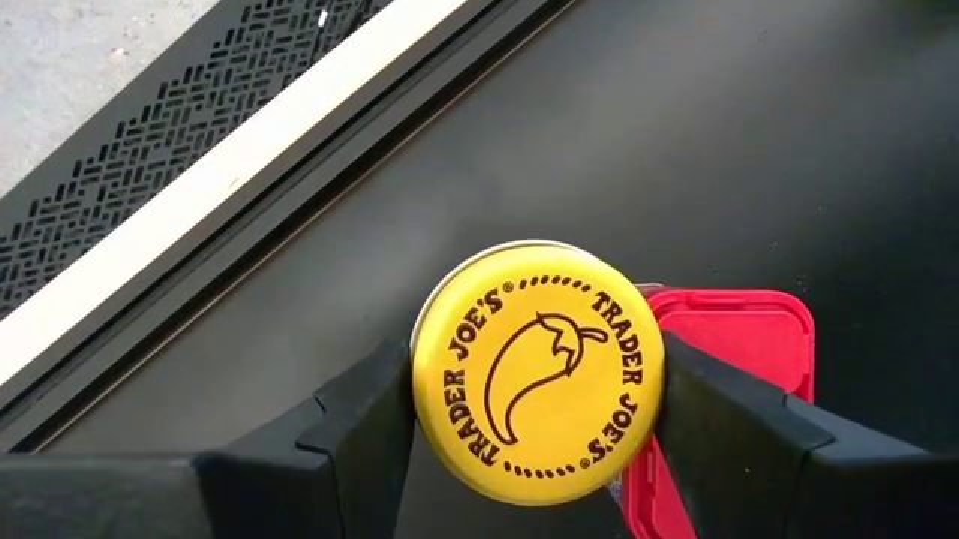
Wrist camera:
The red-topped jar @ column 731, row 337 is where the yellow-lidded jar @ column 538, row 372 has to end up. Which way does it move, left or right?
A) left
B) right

B

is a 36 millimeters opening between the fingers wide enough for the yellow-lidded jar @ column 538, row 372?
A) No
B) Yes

A

